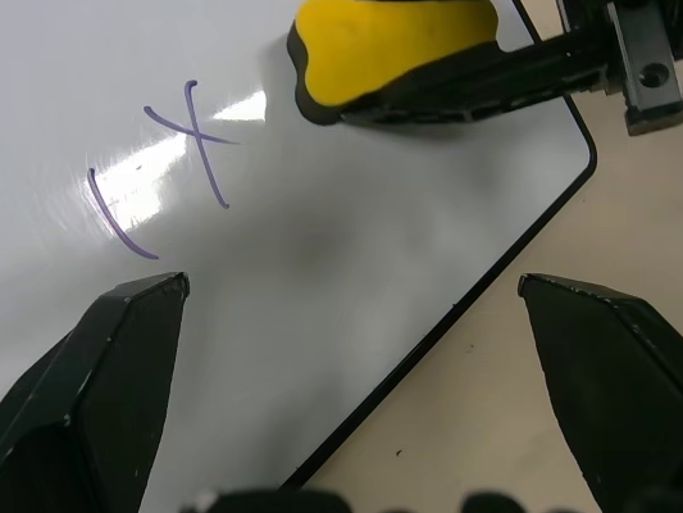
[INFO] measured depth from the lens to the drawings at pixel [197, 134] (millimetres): 146
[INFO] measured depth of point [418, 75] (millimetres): 147
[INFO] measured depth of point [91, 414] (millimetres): 62
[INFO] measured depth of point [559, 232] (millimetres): 220
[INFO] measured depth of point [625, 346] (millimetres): 76
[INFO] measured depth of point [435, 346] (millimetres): 180
